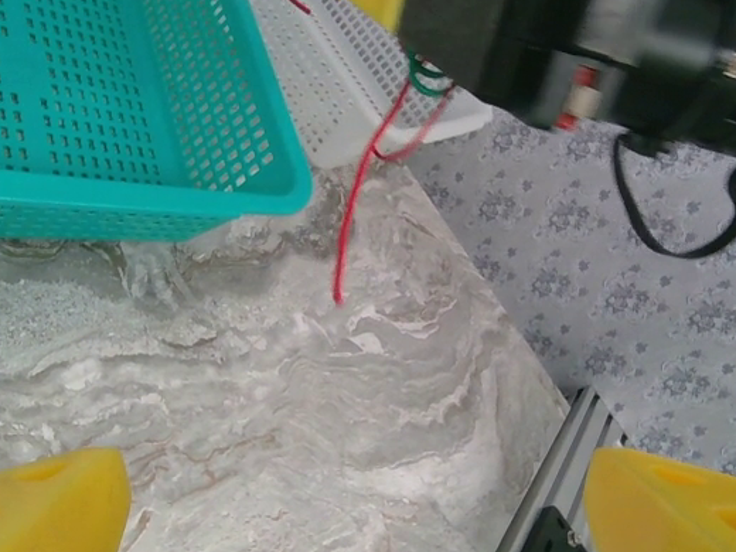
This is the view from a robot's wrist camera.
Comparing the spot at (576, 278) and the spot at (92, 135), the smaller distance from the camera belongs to the spot at (92, 135).
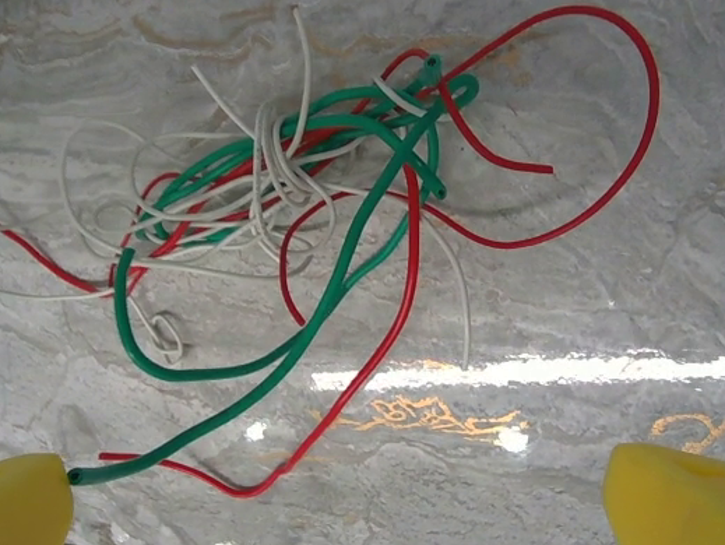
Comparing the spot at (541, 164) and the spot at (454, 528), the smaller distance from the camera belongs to the spot at (541, 164).
